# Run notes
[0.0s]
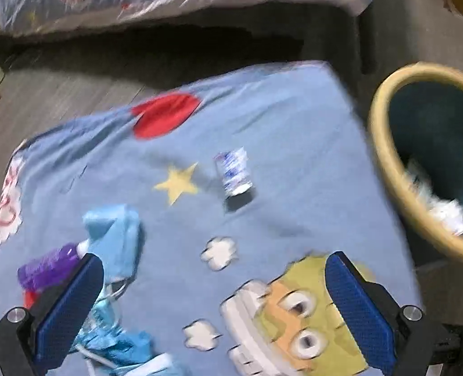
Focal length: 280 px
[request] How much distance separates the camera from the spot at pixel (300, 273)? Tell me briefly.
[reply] It's roughly 23.2 centimeters from the lens.
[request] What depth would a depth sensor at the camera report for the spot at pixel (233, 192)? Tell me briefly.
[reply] I'd say 26.1 centimeters.
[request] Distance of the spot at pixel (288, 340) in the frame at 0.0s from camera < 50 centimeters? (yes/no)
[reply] Yes.
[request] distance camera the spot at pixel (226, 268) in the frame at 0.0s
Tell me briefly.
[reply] Around 24.6 centimeters.
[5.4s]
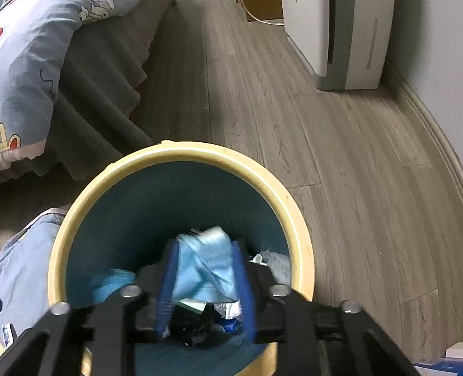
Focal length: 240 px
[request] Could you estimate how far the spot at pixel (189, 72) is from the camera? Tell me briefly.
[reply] Roughly 77.9 centimeters from the viewpoint.
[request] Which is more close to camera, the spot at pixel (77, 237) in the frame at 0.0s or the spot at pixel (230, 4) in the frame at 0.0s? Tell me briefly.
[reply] Going with the spot at pixel (77, 237) in the frame at 0.0s.
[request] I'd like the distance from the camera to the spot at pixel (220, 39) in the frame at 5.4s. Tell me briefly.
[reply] About 89.8 centimeters.
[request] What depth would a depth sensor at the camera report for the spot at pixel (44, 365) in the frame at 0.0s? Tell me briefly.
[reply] 5.2 centimeters from the camera.
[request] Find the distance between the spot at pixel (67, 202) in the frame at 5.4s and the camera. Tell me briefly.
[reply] Its depth is about 56.7 centimeters.
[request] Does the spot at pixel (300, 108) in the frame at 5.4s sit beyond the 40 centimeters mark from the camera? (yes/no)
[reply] Yes.
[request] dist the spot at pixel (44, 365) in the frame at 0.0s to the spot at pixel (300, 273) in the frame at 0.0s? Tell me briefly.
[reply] Looks like 21.4 centimeters.
